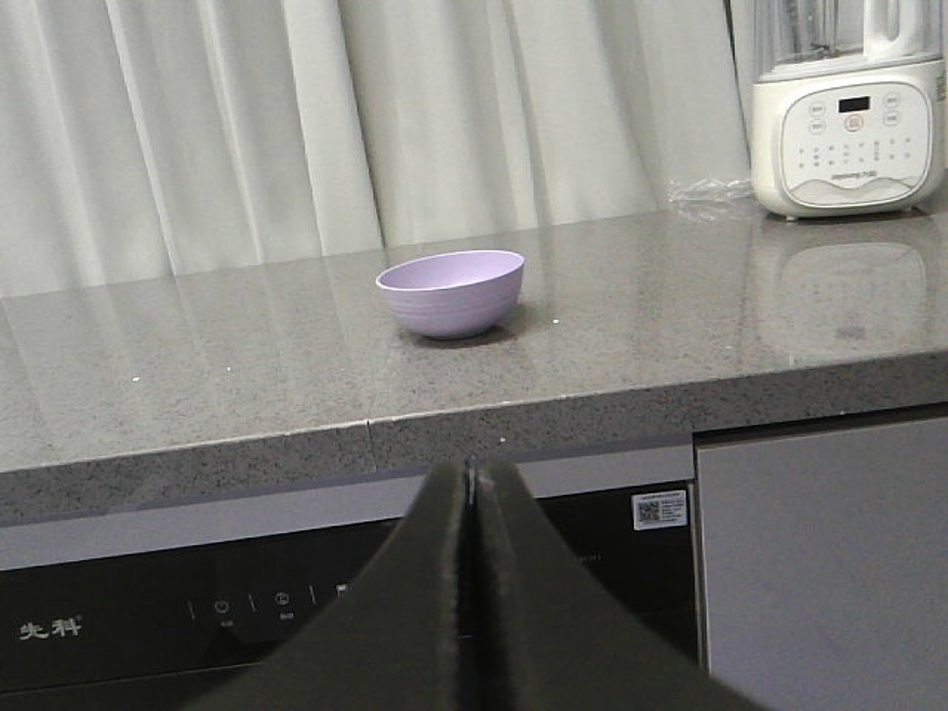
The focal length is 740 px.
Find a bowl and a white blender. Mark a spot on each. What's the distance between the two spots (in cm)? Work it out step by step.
Bowl: at (452, 295), depth ≈ 59.6 cm
White blender: at (848, 141), depth ≈ 81.4 cm
Gap across the image ≈ 46.2 cm
Depth gap = 81.4 - 59.6 = 21.8 cm
Distance = sqrt(gap across the image^2 + depth gap^2) = sqrt(46.2^2 + 21.8^2) = 51.1 cm
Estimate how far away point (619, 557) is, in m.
0.563
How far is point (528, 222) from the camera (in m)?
1.112
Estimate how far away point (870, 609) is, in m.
0.574
